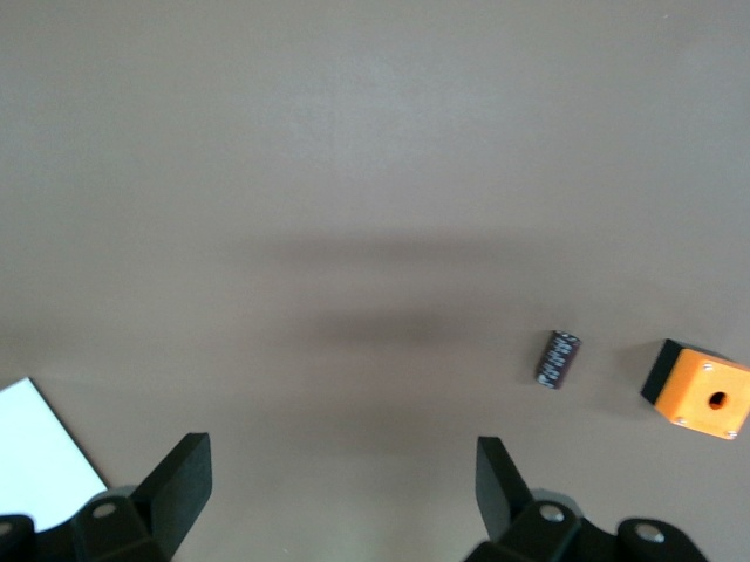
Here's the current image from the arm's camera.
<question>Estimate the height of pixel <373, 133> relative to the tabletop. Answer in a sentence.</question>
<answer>Pixel <373, 133> is 0 in above the tabletop.</answer>
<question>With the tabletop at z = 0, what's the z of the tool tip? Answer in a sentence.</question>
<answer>The tool tip's height over the tabletop is 14 in.</answer>
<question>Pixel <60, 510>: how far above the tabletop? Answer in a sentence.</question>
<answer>Measured up from the tabletop, pixel <60, 510> is at 3 in.</answer>
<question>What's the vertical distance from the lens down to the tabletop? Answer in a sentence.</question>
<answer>The camera is 19 in above the tabletop.</answer>
